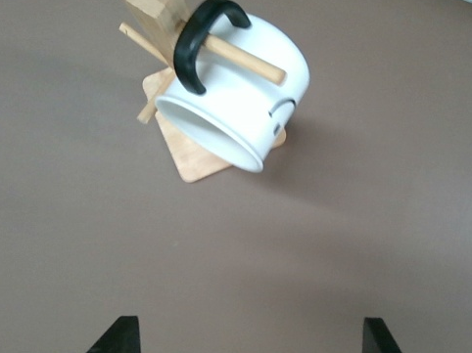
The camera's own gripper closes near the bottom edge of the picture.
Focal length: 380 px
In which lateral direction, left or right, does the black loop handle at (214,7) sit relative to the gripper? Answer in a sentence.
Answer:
Aligning the TCP with the black loop handle at (214,7) requires a shift to the left.
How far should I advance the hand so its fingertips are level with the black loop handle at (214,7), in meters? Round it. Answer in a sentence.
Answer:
Only counting the approach direction, the black loop handle at (214,7) is forward of the fingertip plane by 0.08 m.
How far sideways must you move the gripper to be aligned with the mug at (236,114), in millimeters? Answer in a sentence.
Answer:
Measured sideways from the fingers, the position of the mug at (236,114) is 16 mm to the left.
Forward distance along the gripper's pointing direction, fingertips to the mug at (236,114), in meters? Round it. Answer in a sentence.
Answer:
The remaining forward travel before the fingers are even with the mug at (236,114) is 0.10 m.
